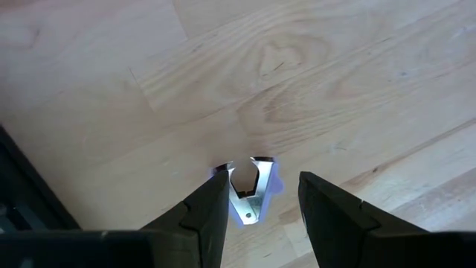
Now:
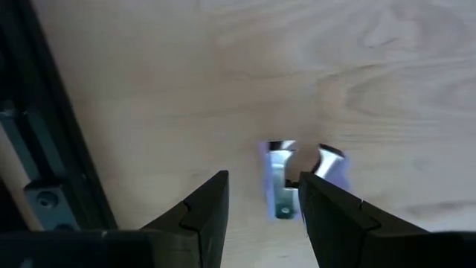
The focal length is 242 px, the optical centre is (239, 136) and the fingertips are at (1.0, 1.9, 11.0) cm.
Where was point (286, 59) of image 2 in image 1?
[208, 102]
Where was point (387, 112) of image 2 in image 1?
[298, 115]
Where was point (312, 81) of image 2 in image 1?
[232, 111]
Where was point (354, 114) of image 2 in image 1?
[275, 125]
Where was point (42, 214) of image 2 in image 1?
out of view
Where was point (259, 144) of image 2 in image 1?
[208, 171]
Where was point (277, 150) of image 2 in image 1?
[226, 169]
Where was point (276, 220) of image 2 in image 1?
[244, 227]
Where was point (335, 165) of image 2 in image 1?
[271, 170]
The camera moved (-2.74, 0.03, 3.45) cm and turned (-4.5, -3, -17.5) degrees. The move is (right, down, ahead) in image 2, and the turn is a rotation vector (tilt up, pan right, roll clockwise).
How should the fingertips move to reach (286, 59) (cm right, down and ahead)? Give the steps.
In image 1: (208, 102)
Lens distortion: small
Corrected for the turn = (208, 102) rotated by (4.5, 3, 17.5) degrees = (235, 77)
Shift in x = 235 − 286 = -51 px
Pixels from centre = 235 − 239 = -4 px
Depth = (focal length × move right − pixels from centre × move ahead) / shift = (242 × (-2.74) − (-4) × 3.45) / (-51) = (-663.08 − (-13.8)) / (-51) = -649.28 / (-51) = 12.7 cm
Right of the camera = (x − centre x) × depth / focal length = (286 − 239) × 12.7 / 242 = 2.5 cm
Down from the camera = (y − centre y) × depth / focal length = (59 − 136) × 12.7 / 242 = -4.0 cm
Offset = (right, down, depth) − fingertips = (2.5, -4.0, 12.7) − (1.0, 1.9, 11.0) = (1.5, -5.9, 1.7) cm
Between the fingers? no
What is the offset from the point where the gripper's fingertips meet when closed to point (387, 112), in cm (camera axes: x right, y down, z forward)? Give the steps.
In image 1: (298, 115)
Lens distortion: small
Corrected for the turn = (298, 115) rotated by (4.5, 3, 17.5) degrees = (318, 117)
Shift in x = 318 − 387 = -69 px
Pixels from centre = 318 − 239 = 79 px
Depth = (focal length × move right − pixels from centre × move ahead) / shift = (242 × (-2.74) − 79 × 3.45) / (-69) = (-663.08 − 272.55) / (-69) = -935.63 / (-69) = 13.6 cm
Right of the camera = (x − centre x) × depth / focal length = (387 − 239) × 13.6 / 242 = 8.3 cm
Down from the camera = (y − centre y) × depth / focal length = (112 − 136) × 13.6 / 242 = -1.3 cm
Offset = (right, down, depth) − fingertips = (8.3, -1.3, 13.6) − (1.0, 1.9, 11.0) = (7.3, -3.2, 2.6) cm
Between the fingers? no
